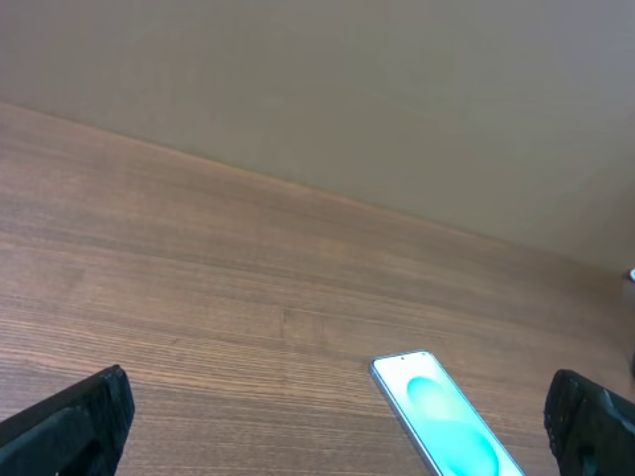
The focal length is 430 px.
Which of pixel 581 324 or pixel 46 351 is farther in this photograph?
pixel 581 324

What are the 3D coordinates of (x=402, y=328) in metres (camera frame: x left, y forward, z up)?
(-0.085, 0.422, -0.090)

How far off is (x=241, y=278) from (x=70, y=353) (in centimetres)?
15.5

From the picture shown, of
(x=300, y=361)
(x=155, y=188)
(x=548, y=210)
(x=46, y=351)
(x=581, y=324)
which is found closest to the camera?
(x=46, y=351)

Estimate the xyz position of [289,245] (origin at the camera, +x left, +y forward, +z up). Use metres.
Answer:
(0.031, 0.483, -0.008)

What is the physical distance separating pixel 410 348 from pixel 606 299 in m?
0.47

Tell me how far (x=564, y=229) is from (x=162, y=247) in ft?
2.17

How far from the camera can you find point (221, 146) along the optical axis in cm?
59.0

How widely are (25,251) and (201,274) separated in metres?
0.13

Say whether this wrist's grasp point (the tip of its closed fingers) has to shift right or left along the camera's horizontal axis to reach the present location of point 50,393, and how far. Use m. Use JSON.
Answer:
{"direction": "left", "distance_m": 0.161}

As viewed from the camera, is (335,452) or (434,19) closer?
(335,452)

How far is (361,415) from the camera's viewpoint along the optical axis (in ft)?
1.04

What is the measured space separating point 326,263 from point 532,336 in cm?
26.3

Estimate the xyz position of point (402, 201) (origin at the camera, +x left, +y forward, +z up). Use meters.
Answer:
(-0.134, 0.664, 0.057)

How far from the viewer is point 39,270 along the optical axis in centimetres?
33.5

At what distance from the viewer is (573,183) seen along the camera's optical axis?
0.68 m

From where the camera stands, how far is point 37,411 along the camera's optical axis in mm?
72

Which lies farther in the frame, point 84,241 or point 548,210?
point 548,210

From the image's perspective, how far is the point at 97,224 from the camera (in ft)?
1.32

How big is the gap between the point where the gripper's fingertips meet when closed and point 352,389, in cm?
25.6

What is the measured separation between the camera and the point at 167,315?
33.9cm

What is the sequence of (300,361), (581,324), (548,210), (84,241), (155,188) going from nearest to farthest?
(300,361) < (84,241) < (155,188) < (581,324) < (548,210)

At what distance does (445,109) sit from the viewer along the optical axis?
0.59m

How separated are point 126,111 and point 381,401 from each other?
1.524 ft

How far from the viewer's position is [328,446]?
0.29 meters

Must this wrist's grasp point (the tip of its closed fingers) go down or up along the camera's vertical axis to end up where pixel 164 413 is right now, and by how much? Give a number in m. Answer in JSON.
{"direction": "down", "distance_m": 0.074}

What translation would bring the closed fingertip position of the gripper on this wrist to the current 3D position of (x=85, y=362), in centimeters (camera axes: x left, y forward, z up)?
(15.3, 18.7, -4.6)
